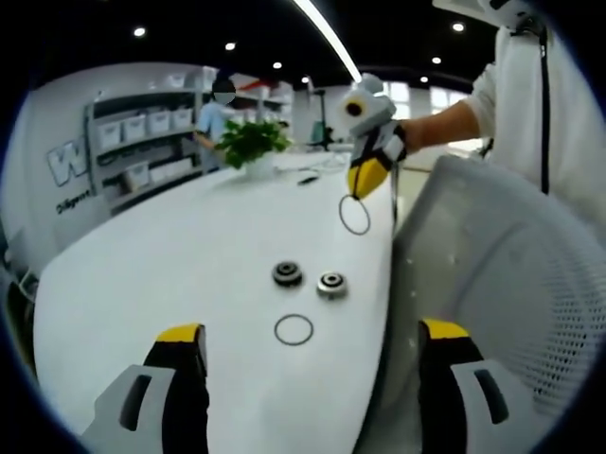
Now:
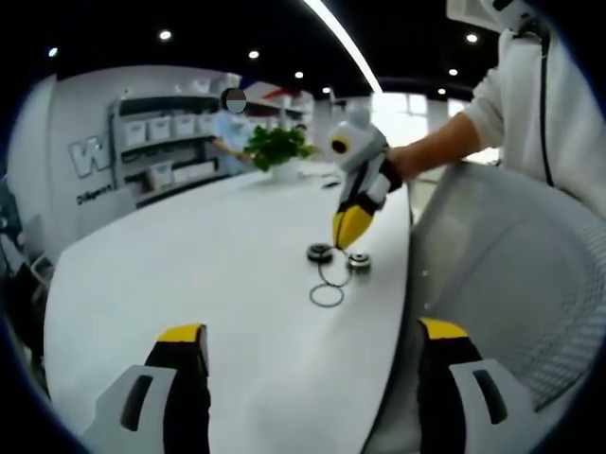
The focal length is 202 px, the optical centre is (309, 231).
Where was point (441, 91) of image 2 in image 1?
[424, 79]
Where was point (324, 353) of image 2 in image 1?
[291, 401]
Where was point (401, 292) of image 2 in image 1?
[383, 321]
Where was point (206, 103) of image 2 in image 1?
[182, 98]
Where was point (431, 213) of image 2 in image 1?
[418, 212]
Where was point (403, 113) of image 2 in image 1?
hidden
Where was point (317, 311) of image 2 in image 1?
[284, 350]
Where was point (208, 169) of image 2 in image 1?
[186, 166]
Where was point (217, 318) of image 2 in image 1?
hidden
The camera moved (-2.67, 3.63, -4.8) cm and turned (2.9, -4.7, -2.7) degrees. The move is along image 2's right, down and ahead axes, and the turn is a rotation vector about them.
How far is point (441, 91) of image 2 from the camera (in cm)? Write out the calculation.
Match in image 1: (424, 79)
Lens distortion: too large to triangulate
Depth ≈ 326.8 cm
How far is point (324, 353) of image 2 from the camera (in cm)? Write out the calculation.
Match in image 1: (291, 401)
Lens distortion: too large to triangulate
Depth ≈ 17.1 cm
